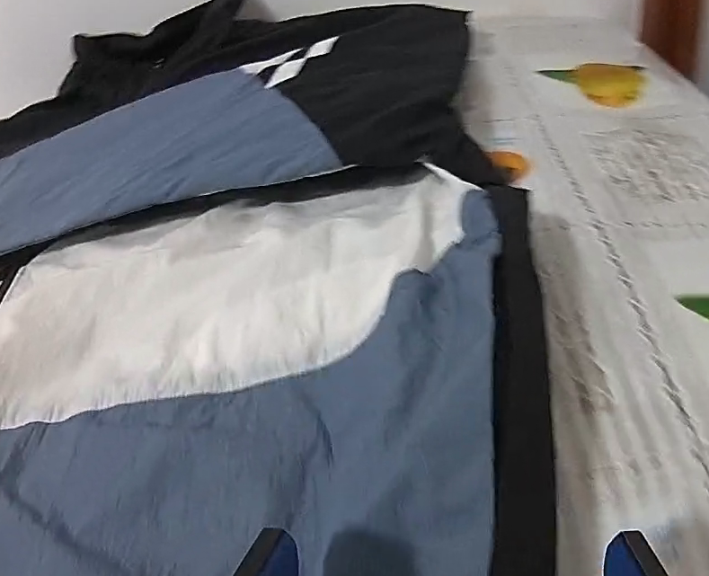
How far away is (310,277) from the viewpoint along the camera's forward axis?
0.799ft

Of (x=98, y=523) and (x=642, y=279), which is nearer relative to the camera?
(x=98, y=523)

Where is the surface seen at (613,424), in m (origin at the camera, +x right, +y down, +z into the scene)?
(0.085, 0.043, 0.164)

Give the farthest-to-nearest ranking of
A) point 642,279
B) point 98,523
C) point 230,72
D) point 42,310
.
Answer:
1. point 230,72
2. point 42,310
3. point 642,279
4. point 98,523

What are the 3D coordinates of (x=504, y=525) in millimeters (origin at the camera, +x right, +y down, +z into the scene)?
(36, 58, 123)

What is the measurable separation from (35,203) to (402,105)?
0.258 m

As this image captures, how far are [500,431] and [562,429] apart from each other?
3.9cm

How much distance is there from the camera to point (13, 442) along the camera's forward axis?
0.211 m

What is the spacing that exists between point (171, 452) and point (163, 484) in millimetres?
13

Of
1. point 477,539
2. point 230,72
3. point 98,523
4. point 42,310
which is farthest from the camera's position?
point 230,72

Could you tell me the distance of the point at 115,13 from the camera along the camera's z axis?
1.758ft

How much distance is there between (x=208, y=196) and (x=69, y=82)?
1.204 ft

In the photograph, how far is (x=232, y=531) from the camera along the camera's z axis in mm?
160

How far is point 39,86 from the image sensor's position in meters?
0.574

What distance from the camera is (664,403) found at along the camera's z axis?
16.6 cm

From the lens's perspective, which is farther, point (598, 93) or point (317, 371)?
point (598, 93)

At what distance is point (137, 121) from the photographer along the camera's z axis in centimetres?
39.6

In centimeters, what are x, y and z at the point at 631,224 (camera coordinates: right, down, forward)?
(12.8, -3.4, 23.9)

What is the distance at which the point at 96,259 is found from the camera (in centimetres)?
29.6

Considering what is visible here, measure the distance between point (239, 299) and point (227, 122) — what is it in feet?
0.494

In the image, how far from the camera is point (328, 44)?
1.450 feet

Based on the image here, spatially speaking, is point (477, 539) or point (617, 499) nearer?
point (477, 539)

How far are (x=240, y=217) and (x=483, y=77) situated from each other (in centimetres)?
21.8
